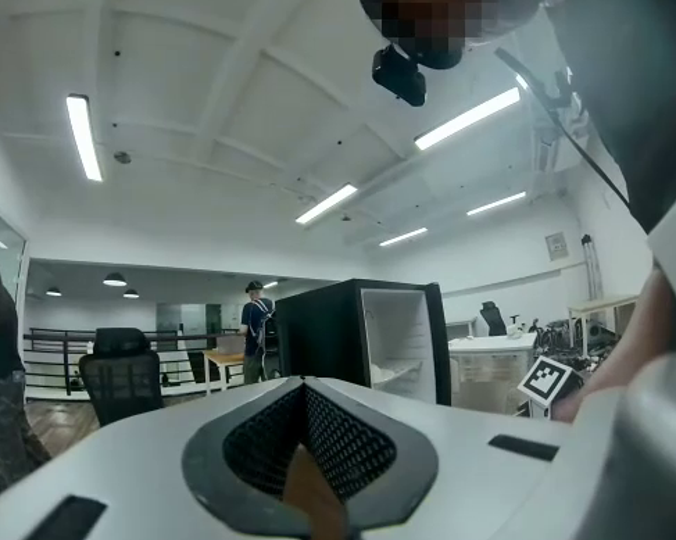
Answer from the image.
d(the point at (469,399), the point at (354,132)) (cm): 329.5
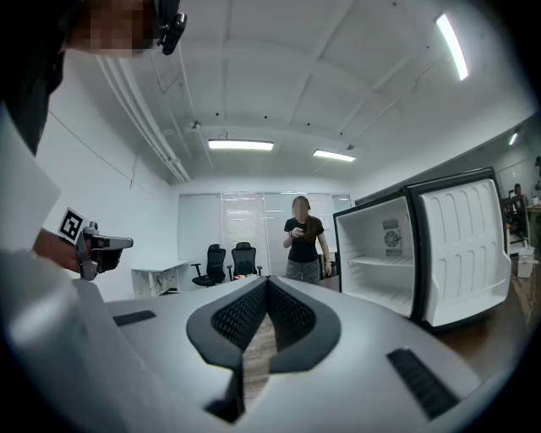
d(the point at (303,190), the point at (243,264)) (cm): 260.9
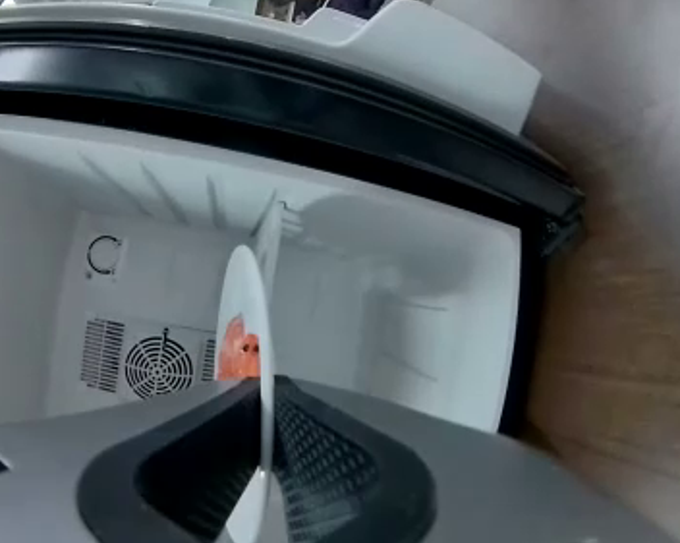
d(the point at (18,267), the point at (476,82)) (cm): 40.9
